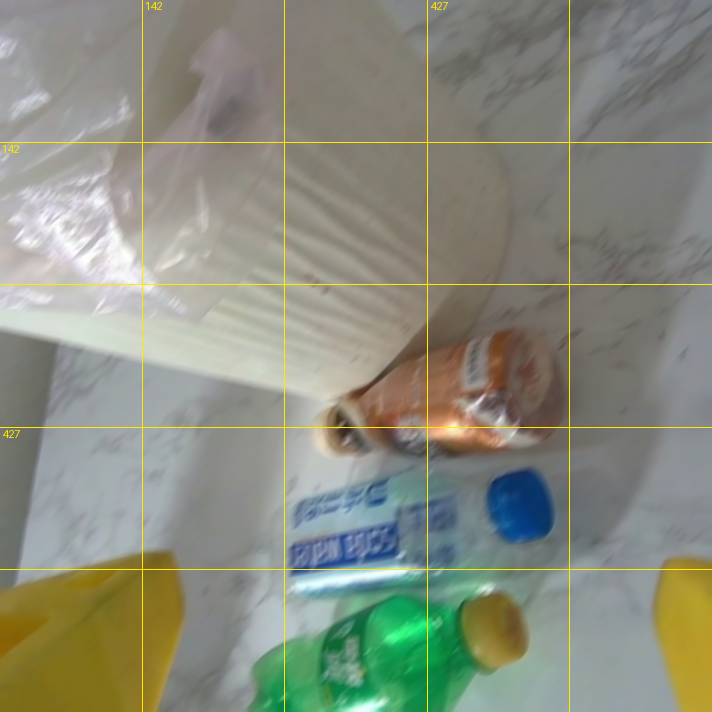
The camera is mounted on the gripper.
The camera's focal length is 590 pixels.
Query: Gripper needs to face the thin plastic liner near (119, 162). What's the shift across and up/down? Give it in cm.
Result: left: 8.4 centimeters, then up: 5.5 centimeters
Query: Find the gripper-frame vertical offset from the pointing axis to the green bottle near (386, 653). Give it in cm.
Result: down: 16.2 centimeters
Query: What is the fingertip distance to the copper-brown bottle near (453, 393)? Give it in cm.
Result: 18.7 centimeters
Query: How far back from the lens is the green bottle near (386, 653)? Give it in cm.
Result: 26.7 centimeters
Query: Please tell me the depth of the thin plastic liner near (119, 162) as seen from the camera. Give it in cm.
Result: 16.1 centimeters
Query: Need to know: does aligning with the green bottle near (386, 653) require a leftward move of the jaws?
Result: yep
